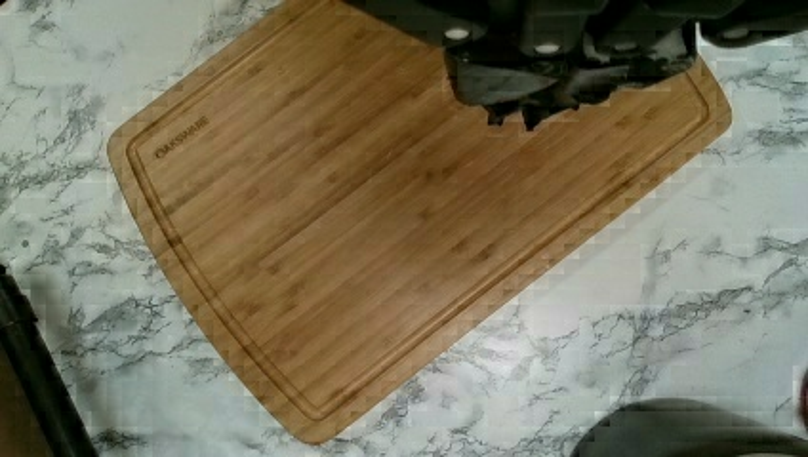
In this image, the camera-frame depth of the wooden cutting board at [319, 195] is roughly 44.8 centimetres.
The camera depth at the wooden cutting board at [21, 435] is 36.6 centimetres.
